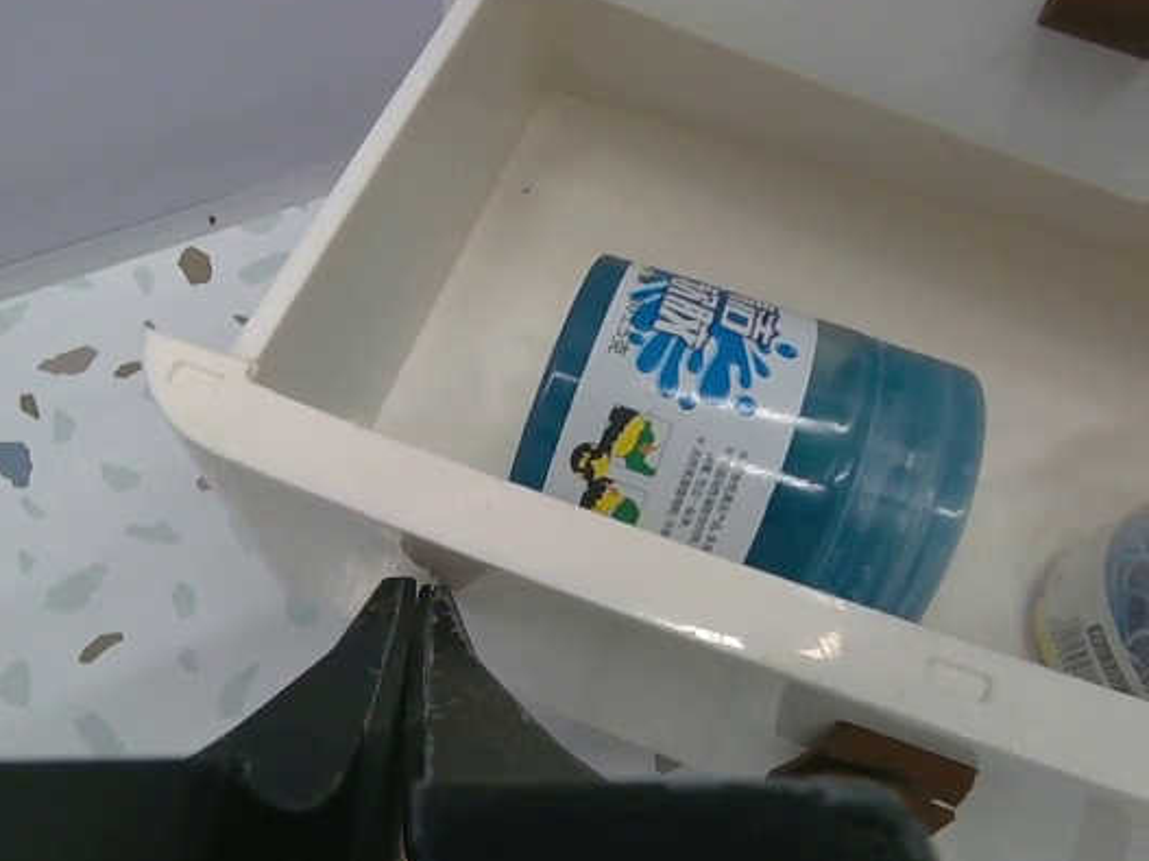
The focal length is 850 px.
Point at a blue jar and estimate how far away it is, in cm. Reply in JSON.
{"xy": [803, 447], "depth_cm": 14.2}
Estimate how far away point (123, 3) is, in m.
0.297
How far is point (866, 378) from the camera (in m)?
0.149
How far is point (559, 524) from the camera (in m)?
0.126
